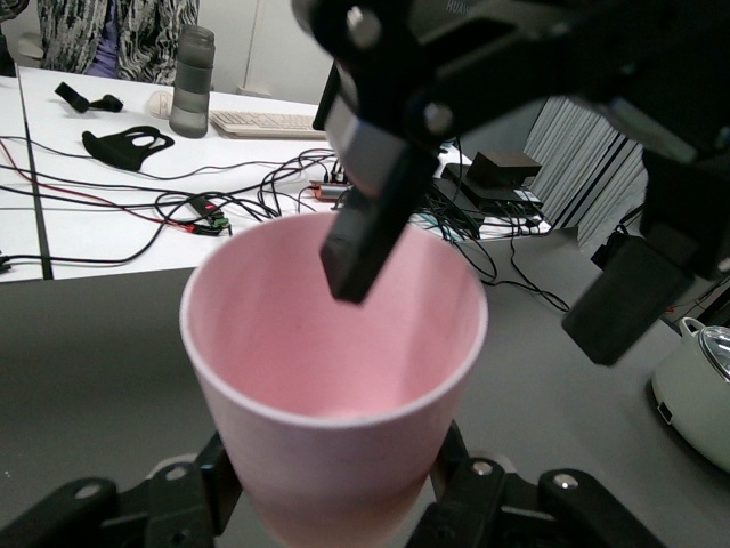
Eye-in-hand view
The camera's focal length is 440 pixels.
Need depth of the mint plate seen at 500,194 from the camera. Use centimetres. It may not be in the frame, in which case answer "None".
None
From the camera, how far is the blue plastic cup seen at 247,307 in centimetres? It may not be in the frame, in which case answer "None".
None
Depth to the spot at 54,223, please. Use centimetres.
65.0 centimetres.
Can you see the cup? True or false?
True.
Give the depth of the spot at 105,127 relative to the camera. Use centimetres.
89.1 centimetres.
